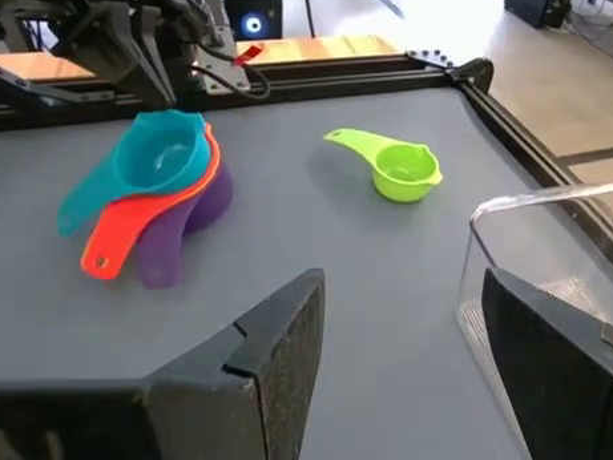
tcp to the teal handle seen at (100,189) along the approach axis, how far
Measure in mm.
=> 223
How far left or right of the fingertips is the teal handle seen at (100,189)? Measure in mm. Count left as positive.
=> 220
